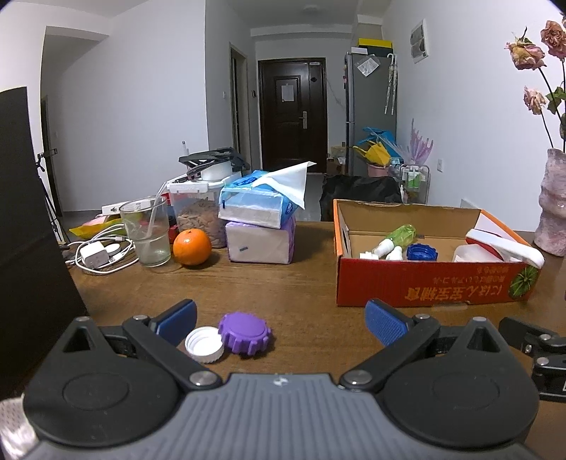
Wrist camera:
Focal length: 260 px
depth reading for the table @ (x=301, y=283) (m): 0.4
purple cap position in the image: (x=244, y=333)
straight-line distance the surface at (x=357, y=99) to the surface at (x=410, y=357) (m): 3.0
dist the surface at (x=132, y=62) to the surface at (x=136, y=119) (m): 0.7
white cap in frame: True.
